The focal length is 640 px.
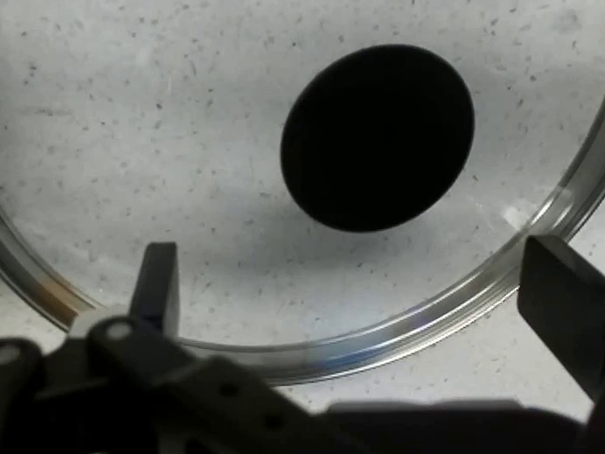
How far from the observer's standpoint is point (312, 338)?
1.012 ft

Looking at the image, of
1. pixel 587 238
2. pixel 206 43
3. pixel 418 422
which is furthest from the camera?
pixel 587 238

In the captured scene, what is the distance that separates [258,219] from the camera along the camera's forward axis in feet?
0.882

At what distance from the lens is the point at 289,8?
230mm

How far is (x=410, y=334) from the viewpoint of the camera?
0.317m

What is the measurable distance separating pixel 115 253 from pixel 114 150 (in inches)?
1.79

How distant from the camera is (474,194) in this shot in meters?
0.292

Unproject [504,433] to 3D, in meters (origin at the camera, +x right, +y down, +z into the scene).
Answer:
(0.029, 0.029, 0.097)

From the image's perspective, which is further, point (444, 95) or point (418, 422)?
point (444, 95)

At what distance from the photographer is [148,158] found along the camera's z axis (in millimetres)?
243

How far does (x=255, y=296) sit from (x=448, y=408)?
190 millimetres

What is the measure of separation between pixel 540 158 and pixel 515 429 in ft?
0.704

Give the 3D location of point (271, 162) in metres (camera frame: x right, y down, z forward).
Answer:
(-0.013, -0.026, 0.257)

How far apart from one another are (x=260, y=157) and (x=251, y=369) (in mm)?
104

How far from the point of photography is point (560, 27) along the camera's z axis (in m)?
0.262

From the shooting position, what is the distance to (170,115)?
237 millimetres
